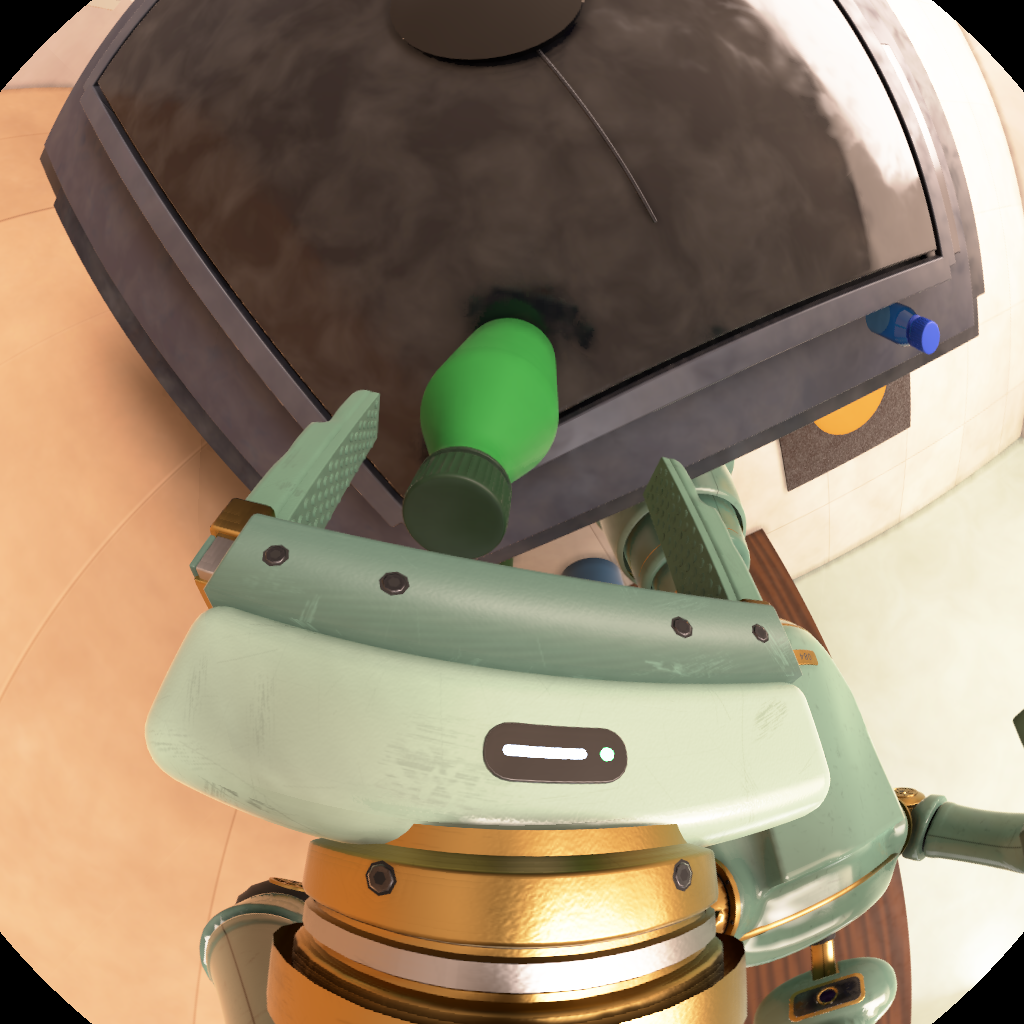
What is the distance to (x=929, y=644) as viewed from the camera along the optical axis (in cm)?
95.0

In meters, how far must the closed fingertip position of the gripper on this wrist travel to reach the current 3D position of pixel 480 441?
0.024

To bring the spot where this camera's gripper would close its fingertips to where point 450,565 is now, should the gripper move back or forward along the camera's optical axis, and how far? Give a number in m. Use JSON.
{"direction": "back", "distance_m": 0.085}

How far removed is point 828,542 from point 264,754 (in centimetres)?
211.9

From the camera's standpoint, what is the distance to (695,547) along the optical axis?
116 mm

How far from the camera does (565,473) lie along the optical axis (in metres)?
0.340

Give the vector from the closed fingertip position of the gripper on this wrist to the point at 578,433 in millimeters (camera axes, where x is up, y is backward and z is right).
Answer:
(32, -138, 46)

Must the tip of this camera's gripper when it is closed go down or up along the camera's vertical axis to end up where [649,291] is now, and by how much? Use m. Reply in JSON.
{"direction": "up", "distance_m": 0.117}

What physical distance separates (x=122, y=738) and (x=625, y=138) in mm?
1001

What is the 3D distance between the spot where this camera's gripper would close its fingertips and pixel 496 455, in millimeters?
22

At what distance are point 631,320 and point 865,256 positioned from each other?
8.29 inches

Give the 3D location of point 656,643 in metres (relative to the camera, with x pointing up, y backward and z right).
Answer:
(-0.022, -0.062, 0.024)

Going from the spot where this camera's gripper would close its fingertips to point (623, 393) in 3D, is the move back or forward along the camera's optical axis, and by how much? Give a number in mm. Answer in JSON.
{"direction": "forward", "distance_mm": 117}

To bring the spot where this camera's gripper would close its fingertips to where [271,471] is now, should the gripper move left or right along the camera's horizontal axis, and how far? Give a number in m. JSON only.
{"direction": "left", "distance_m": 0.066}

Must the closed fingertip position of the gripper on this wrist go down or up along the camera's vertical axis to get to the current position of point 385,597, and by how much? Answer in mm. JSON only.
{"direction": "down", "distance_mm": 39}

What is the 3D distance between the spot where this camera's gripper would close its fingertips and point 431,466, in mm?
48

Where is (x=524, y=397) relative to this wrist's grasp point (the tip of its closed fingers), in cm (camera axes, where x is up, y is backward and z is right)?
(1.9, -0.1, 0.1)

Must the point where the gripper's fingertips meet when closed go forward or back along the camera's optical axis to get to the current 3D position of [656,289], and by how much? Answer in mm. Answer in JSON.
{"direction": "forward", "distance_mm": 69}

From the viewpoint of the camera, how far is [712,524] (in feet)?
0.391

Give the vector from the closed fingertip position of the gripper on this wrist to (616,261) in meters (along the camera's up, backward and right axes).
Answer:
(0.131, -0.060, 0.062)
